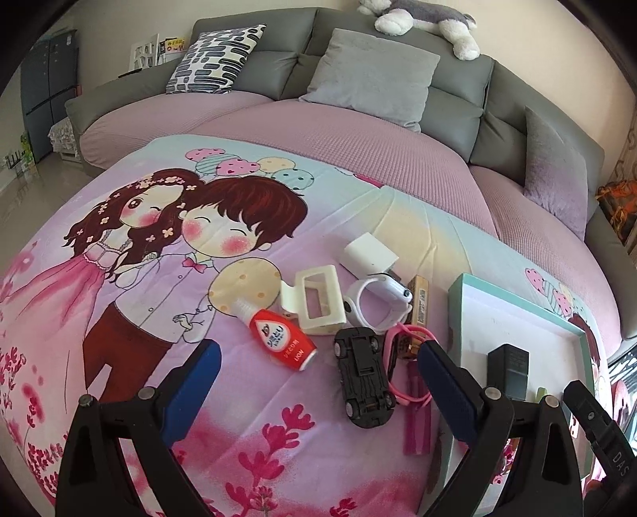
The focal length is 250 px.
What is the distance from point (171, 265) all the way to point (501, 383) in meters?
0.324

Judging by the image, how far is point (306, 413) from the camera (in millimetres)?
151

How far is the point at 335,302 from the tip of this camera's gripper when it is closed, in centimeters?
5.3

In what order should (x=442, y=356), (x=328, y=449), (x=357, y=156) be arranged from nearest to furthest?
(x=442, y=356), (x=328, y=449), (x=357, y=156)

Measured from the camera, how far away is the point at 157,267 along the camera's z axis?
203 mm

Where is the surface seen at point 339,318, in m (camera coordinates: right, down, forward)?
(0.015, 0.032, 0.173)

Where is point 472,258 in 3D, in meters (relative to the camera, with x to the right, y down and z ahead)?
(0.210, -0.021, 0.282)

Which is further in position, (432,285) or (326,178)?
(326,178)

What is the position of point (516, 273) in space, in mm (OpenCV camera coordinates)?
(308, 0, 286)

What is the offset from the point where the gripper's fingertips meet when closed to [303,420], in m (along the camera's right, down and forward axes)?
(-0.009, 0.067, 0.017)

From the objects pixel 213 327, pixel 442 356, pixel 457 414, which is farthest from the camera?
pixel 213 327

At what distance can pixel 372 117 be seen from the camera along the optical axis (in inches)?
24.53

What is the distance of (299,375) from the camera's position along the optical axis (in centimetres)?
16.9

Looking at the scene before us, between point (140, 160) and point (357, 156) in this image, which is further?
point (357, 156)

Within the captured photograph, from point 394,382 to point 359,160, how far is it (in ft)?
1.259

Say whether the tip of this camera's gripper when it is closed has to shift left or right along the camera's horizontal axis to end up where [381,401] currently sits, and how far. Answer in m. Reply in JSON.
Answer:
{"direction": "right", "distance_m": 0.044}

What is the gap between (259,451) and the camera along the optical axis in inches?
5.03

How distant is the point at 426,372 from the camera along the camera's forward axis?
98mm

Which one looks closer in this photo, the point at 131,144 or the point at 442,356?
the point at 442,356

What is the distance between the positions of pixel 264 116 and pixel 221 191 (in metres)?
0.385

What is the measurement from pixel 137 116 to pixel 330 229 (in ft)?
2.891

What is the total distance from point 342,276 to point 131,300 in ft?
0.661

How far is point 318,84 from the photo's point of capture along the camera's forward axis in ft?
2.039

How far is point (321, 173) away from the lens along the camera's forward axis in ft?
1.123

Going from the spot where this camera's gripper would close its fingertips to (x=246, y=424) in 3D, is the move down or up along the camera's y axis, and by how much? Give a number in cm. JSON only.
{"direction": "down", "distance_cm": 6.8}

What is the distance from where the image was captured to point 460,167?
0.564 metres

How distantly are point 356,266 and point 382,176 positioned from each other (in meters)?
0.254
